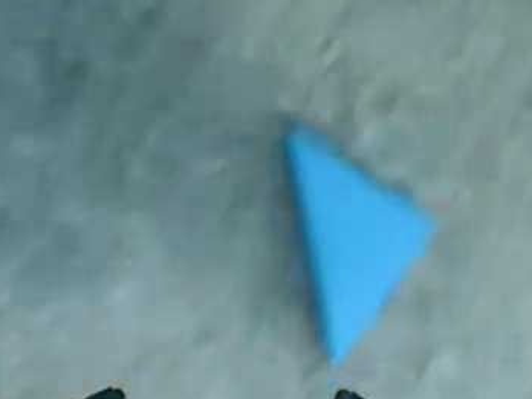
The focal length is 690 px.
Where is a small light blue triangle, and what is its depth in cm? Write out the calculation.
Position in the image: (356, 236)
Edges: (302, 246), (431, 221)
Span in the image = √((431 - 302)² + (246 - 221)²) = 131 px
Physical span ≈ 2.6 cm
Depth = focal length · physical span / span in the image = 690 · 2.6 / 131 = 13.7 cm
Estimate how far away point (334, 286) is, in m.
0.140
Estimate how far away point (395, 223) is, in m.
0.139
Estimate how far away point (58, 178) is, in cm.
14.1
